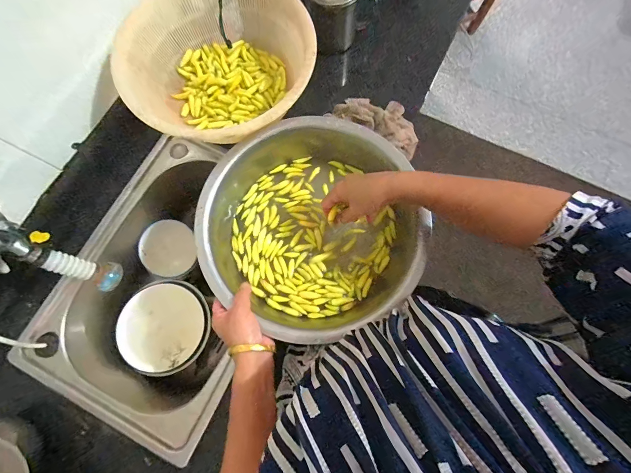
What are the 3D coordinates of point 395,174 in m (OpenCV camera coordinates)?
(0.100, -0.077, 0.356)

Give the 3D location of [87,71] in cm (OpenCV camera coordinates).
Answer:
(-39.2, -28.4, 49.3)

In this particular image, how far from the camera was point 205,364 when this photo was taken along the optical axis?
621 millimetres

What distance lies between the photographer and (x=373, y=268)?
0.484 m

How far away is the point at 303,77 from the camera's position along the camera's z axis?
419 mm

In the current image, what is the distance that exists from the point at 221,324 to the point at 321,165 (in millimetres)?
330

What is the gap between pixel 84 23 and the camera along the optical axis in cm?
46.2

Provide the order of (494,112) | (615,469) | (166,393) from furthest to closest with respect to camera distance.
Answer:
(494,112) → (166,393) → (615,469)

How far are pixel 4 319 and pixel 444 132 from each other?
1521 millimetres

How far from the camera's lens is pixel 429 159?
4.452 ft

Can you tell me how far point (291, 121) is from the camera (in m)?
0.483

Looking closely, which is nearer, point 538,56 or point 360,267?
point 360,267

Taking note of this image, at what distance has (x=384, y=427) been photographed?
0.192 meters

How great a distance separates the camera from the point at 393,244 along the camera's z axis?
0.490 metres

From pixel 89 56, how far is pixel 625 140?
6.321 ft

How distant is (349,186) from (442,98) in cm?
131.6

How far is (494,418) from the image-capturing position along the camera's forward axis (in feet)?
0.562

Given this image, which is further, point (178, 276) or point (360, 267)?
point (178, 276)

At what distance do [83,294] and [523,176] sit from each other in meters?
1.600

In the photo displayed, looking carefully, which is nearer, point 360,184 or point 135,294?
point 360,184

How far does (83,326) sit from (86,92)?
42.0 centimetres

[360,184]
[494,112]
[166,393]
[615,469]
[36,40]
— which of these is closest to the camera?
[615,469]

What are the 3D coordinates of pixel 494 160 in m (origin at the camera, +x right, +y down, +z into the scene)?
(0.811, -0.346, 1.303)
